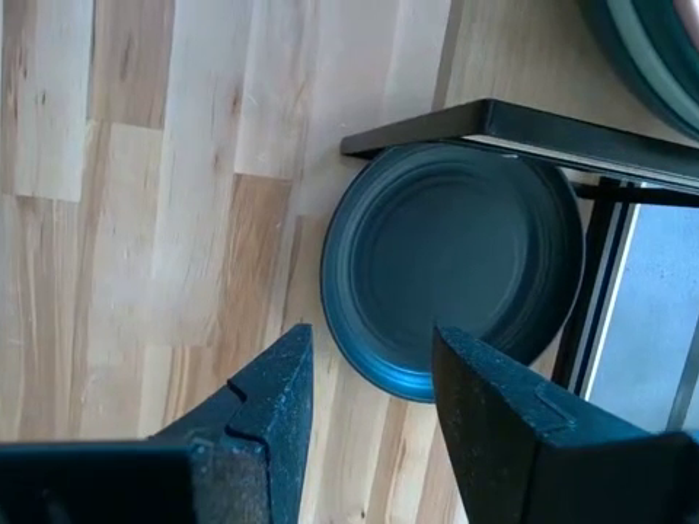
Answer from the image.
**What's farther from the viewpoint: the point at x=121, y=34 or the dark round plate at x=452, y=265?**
The dark round plate at x=452, y=265

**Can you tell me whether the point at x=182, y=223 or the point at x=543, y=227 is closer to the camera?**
The point at x=182, y=223

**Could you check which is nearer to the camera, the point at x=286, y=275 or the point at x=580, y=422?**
The point at x=580, y=422

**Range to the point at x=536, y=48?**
Approx. 33.6 cm

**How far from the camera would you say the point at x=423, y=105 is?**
Approx. 32.3 cm

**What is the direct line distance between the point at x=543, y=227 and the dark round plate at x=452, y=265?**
Approx. 7.3 cm

